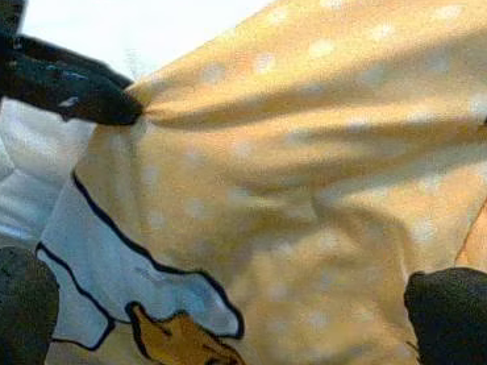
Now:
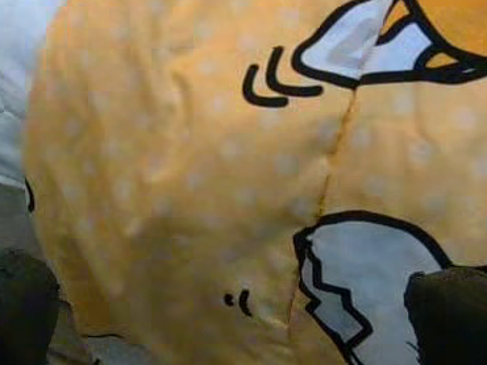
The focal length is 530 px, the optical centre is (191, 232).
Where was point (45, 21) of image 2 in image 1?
hidden
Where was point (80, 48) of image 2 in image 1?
hidden
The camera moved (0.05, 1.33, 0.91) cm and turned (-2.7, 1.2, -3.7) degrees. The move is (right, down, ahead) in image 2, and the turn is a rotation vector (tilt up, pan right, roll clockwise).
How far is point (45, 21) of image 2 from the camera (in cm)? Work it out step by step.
Match in image 1: hidden, so can't triangulate
Estimated depth ≈ 34.6 cm
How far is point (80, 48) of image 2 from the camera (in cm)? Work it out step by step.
Match in image 1: hidden, so can't triangulate
Estimated depth ≈ 33.1 cm
